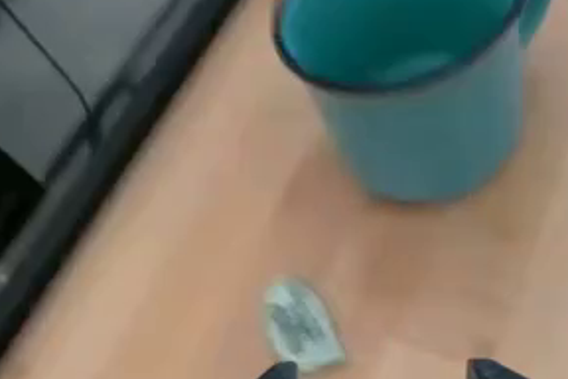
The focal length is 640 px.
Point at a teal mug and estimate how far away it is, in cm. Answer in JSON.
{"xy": [413, 4], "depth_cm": 33.1}
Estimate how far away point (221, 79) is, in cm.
42.7
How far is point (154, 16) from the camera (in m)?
1.939
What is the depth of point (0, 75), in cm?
202.4
